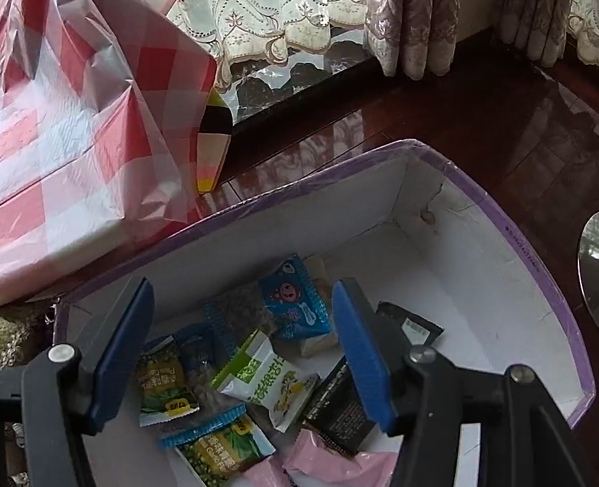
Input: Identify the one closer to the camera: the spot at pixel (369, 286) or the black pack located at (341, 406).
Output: The black pack located at (341, 406).
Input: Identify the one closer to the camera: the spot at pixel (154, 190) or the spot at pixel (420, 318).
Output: The spot at pixel (154, 190).
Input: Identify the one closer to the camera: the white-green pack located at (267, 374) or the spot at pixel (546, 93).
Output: The white-green pack located at (267, 374).
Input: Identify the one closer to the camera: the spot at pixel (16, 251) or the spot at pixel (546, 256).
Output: The spot at pixel (16, 251).
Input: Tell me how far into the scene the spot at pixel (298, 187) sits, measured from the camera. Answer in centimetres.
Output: ~25.2 centimeters.
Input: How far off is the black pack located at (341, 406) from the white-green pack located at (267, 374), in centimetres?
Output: ~6.6 centimeters.
